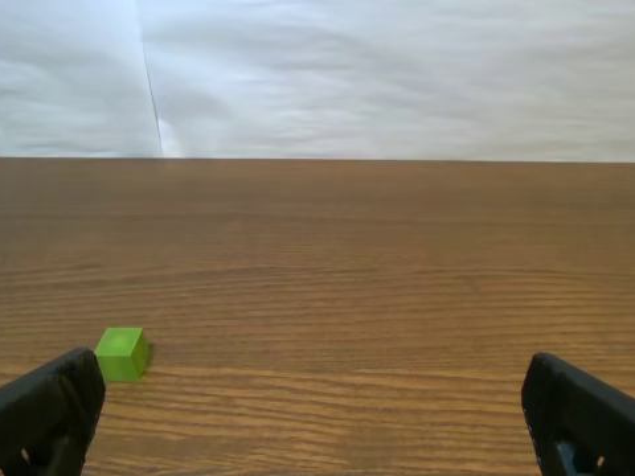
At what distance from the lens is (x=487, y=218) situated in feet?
1.615

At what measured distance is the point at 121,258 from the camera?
424 mm

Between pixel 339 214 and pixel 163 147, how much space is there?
0.302 meters

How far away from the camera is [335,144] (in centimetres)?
62.7

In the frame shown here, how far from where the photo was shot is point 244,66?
56.7cm

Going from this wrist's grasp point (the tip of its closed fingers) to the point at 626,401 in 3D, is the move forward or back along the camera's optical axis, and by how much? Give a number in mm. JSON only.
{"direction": "back", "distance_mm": 23}

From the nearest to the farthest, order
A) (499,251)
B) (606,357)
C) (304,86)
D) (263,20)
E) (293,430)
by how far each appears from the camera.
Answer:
(293,430), (606,357), (499,251), (263,20), (304,86)

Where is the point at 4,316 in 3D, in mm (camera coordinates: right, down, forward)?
(-261, 66, 354)

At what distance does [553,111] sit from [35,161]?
738 mm

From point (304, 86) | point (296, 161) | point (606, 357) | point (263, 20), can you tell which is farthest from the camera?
point (296, 161)

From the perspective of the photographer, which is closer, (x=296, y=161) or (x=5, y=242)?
(x=5, y=242)

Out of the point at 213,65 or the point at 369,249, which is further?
the point at 213,65

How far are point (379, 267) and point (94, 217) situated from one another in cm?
32.7

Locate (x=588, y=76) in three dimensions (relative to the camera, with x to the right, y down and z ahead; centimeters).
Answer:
(35.4, -21.2, 57.1)

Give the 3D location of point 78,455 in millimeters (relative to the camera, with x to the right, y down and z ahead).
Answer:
(-50, 46, 89)

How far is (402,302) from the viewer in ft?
1.223

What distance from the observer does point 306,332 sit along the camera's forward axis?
341 mm

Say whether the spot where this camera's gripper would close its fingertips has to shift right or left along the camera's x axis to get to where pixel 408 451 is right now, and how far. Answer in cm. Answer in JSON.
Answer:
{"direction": "right", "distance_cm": 5.6}

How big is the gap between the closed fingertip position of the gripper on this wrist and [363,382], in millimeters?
215

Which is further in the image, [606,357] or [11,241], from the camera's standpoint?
[11,241]

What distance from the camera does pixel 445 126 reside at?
0.611m

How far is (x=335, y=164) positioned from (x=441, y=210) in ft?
0.588

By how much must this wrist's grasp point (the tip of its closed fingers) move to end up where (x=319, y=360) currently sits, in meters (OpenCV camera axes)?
(0.003, 0.058, 0.217)

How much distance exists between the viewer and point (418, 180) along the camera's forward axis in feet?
1.887

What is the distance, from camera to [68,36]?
54.6 cm

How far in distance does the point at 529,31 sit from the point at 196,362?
547mm

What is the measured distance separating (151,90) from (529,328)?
535mm
